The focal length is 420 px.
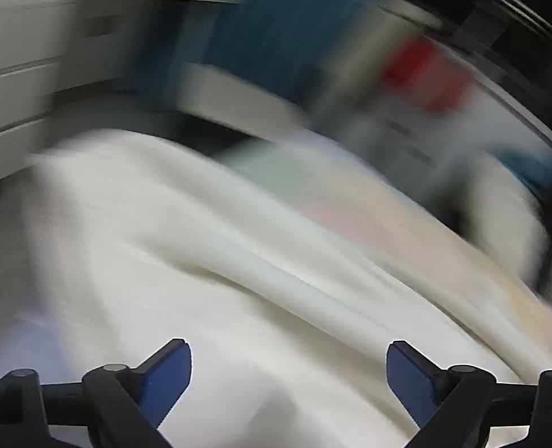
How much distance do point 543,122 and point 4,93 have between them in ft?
6.114

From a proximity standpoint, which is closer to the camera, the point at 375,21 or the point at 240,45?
the point at 375,21

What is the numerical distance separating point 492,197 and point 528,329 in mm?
694

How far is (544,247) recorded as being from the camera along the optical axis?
1101 mm

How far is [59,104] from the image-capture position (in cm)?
167.0

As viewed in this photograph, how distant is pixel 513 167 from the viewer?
4.382 ft

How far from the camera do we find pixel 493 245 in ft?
3.472

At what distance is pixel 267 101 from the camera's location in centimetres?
144.8

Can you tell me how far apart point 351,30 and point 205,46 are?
707mm

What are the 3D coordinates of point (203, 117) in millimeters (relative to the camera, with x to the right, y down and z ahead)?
(-203, -298, 1160)

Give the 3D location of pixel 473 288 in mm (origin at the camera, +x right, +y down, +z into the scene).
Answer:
(287, 91, 569)

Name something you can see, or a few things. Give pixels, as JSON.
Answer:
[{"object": "white garment", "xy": [200, 248]}]

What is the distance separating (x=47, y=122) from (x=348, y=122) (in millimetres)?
1235

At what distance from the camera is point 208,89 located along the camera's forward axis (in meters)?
1.310

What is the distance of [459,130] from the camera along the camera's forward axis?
1552mm

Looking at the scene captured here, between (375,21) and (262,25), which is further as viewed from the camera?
(262,25)

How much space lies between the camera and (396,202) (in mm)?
611

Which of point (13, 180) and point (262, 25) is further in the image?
point (262, 25)
